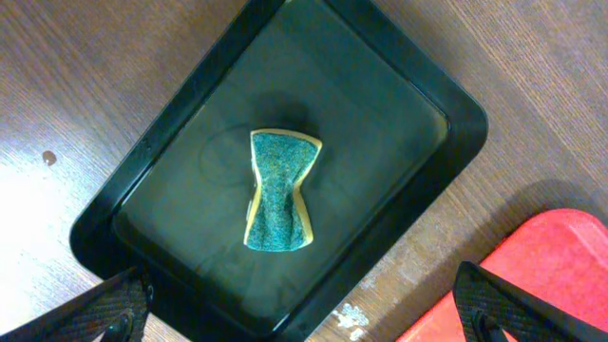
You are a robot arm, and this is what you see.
In the photo, does the sponge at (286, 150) appear to the left of the hand? Write 1 for yes and 0 for no.
1
how far is the black tray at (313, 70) away from the gripper tips
I need it in inches. No need to be exact. Digits only.
7
Given the gripper's current pointing direction, how far ahead of the fingertips is the sponge in inches? No need to be exact. Digits only.
5
